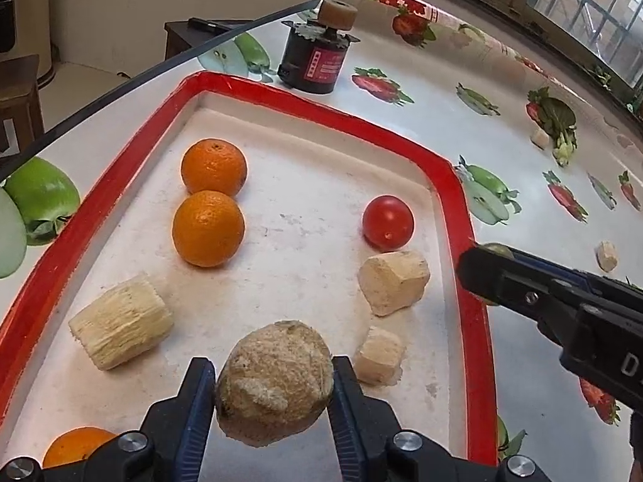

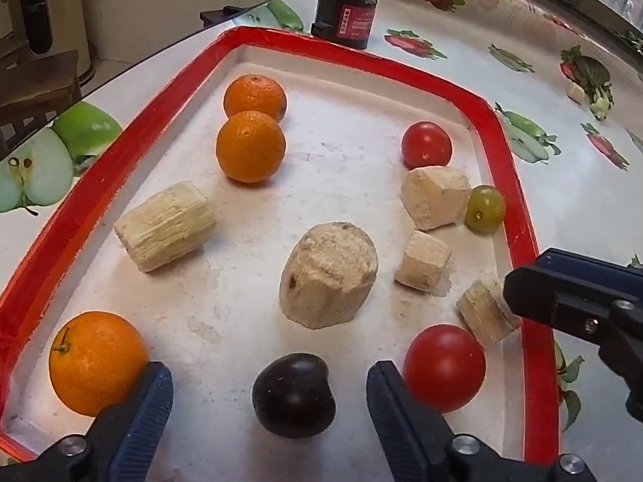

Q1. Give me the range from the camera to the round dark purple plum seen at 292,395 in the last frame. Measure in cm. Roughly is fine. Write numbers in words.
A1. Eleven centimetres.

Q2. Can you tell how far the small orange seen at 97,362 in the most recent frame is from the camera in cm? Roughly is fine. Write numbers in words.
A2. Eleven centimetres.

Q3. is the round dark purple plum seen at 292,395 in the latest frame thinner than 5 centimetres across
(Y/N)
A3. Y.

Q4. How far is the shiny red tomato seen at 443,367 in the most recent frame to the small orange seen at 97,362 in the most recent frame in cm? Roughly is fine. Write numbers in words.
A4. Eleven centimetres.

